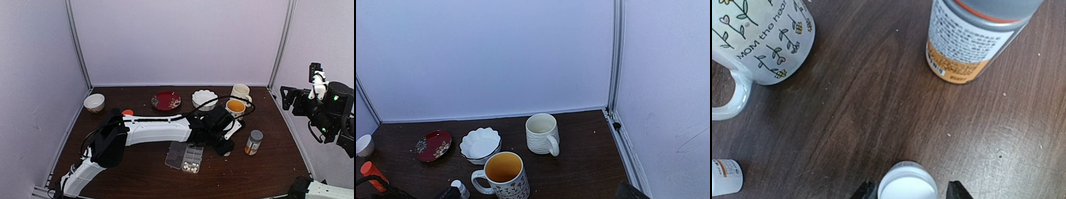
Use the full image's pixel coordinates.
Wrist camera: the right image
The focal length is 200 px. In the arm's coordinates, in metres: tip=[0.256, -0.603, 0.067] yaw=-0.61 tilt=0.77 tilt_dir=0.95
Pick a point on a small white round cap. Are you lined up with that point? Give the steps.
Small white round cap: at (908, 198)
Where the gripper would land if it went straight down: (912, 191)
Offset right in the image ≈ -0.002 m
Offset up in the image ≈ -0.002 m
Image right, in the arm's axes = (cos(yaw), sin(yaw)) = (cos(-0.61), sin(-0.61)) = (0.820, -0.573)
Image up, in the arm's axes = (-sin(yaw), cos(yaw)) = (0.573, 0.820)
Move = offset right × image right + offset up × image up = -0.002 × (0.820, -0.573) + (-0.002) × (0.573, 0.820) = (-0.003, 0.000) m
New position = tip + move = (0.256, -0.603) + (-0.003, 0.000) = (0.253, -0.603) m
Distance to move = √((-0.003)² + 0.000²) = 0.003 m
Lined up (within 0.02 m)? 0.003 < 0.02, so yes
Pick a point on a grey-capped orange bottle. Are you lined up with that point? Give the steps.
Grey-capped orange bottle: at (983, 13)
Where the gripper would land if it went straight down: (912, 191)
Offset right in the image ≈ 0.027 m
Offset up in the image ≈ 0.071 m
Image right, in the arm's axes = (cos(yaw), sin(yaw)) = (cos(-0.61), sin(-0.61)) = (0.820, -0.573)
Image up, in the arm's axes = (-sin(yaw), cos(yaw)) = (0.573, 0.820)
Move = offset right × image right + offset up × image up = 0.027 × (0.820, -0.573) + 0.071 × (0.573, 0.820) = (0.063, 0.043) m
New position = tip + move = (0.256, -0.603) + (0.063, 0.043) = (0.319, -0.560) m
Distance to move = √(0.063² + 0.043²) = 0.076 m
Lined up (within 0.02 m)? 0.076 ≥ 0.02, so no
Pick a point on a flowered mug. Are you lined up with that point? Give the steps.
Flowered mug: at (753, 25)
Where the gripper would land if it went straight down: (912, 191)
Offset right in the image ≈ -0.097 m
Offset up in the image ≈ 0.083 m
Image right, in the arm's axes = (cos(yaw), sin(yaw)) = (cos(-0.61), sin(-0.61)) = (0.820, -0.573)
Image up, in the arm's axes = (-sin(yaw), cos(yaw)) = (0.573, 0.820)
Move = offset right × image right + offset up × image up = -0.097 × (0.820, -0.573) + 0.083 × (0.573, 0.820) = (-0.032, 0.124) m
New position = tip + move = (0.256, -0.603) + (-0.032, 0.124) = (0.224, -0.479) m
Distance to move = √((-0.032)² + 0.124²) = 0.128 m
Lined up (within 0.02 m)? 0.128 ≥ 0.02, so no
